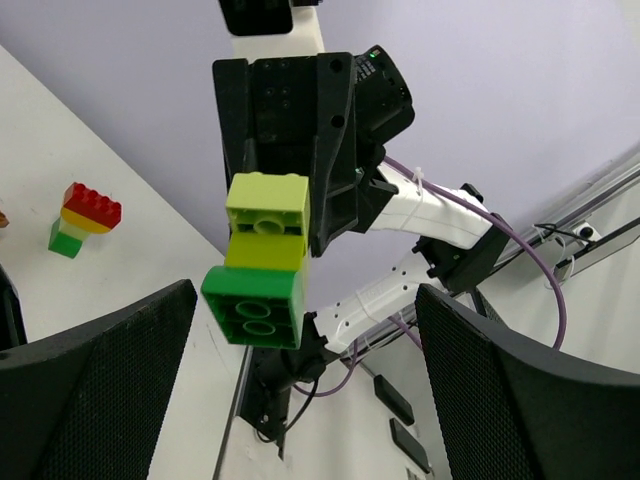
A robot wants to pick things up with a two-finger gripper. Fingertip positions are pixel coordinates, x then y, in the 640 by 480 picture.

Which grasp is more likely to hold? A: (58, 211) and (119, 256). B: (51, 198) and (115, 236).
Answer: B

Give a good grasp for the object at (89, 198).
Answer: [[53, 192], [114, 236]]

